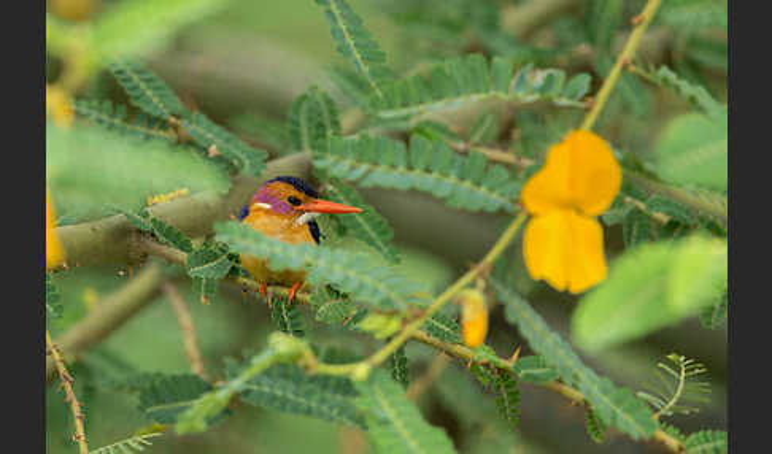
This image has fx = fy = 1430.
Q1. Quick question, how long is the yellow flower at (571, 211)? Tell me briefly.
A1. It measures roughly 6.0 centimetres.

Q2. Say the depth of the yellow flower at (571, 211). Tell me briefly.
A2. Estimated at 53.4 centimetres.

